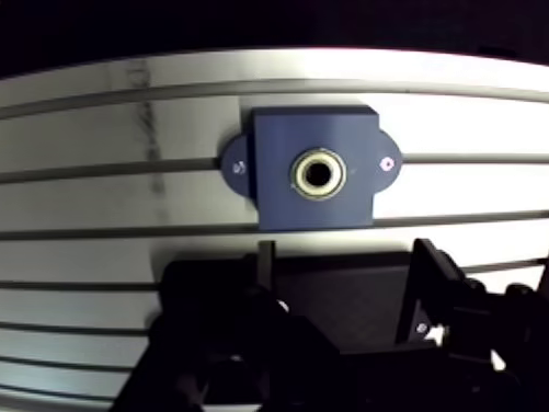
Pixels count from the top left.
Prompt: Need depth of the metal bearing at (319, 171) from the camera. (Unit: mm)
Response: Depth: 257 millimeters.

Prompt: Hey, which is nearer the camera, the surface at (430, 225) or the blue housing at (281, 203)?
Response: The blue housing at (281, 203) is closest.

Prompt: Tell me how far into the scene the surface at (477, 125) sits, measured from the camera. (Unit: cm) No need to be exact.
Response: Roughly 27 centimeters from the viewpoint.

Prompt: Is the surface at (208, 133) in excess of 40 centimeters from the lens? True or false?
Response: false

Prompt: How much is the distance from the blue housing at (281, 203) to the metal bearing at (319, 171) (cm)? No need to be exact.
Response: They're about 3 centimeters apart.

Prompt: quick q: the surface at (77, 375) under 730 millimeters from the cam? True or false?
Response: true

